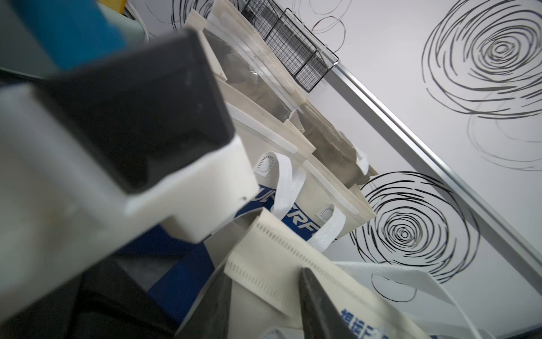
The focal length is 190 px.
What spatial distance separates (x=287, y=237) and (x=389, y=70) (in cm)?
66.2

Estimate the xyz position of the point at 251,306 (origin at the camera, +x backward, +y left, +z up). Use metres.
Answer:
(-0.087, 0.006, -0.059)

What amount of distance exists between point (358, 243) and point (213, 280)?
0.674 m

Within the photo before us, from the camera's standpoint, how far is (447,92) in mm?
501

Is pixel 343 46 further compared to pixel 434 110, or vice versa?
pixel 343 46

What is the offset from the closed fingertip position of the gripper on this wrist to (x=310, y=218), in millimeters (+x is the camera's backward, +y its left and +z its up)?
(-245, -81, -33)

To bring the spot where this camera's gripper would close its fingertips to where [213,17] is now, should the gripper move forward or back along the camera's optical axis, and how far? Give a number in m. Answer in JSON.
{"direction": "forward", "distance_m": 0.100}

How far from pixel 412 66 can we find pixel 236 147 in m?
0.693

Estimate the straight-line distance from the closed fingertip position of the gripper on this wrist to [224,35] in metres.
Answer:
0.242

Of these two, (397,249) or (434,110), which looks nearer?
(434,110)

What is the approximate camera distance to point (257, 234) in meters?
0.087

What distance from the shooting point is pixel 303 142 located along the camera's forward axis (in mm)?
257

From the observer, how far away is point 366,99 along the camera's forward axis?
561mm

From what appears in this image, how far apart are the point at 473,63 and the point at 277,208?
0.634 m

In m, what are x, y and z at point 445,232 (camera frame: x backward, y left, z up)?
(-0.529, -0.504, -0.165)

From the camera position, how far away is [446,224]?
1.727 feet

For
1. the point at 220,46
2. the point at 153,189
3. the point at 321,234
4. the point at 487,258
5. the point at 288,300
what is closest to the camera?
the point at 153,189

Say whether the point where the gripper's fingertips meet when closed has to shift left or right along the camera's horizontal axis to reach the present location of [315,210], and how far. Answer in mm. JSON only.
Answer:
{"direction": "right", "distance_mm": 87}

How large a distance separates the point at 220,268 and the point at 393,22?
0.747 m

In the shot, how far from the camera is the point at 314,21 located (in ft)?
2.149

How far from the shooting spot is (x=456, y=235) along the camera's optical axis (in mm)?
519

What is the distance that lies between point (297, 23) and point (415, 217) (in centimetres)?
68.1

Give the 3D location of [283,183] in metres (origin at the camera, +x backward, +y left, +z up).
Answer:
(-0.230, -0.022, -0.016)

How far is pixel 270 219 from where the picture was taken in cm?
8.9

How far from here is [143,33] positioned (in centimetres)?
39.4

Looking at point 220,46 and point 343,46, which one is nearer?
point 220,46

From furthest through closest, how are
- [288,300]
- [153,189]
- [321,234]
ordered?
1. [321,234]
2. [288,300]
3. [153,189]
